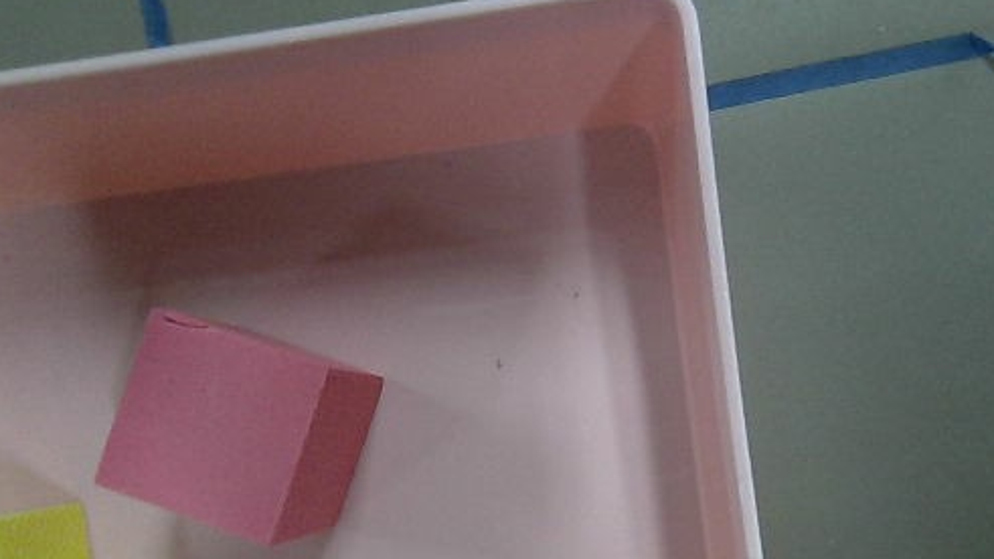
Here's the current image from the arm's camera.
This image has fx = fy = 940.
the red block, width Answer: 8.1 cm
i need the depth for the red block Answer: 30.0 cm
